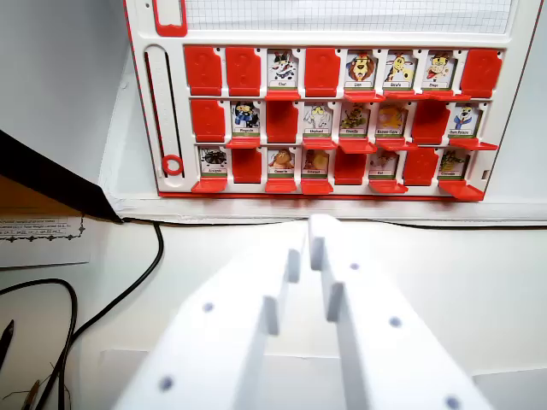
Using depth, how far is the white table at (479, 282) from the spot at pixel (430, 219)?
7.0 centimeters
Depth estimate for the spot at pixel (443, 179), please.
28.1 centimeters
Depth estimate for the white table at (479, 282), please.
27.3 centimeters
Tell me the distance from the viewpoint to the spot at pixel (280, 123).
25.5 centimeters
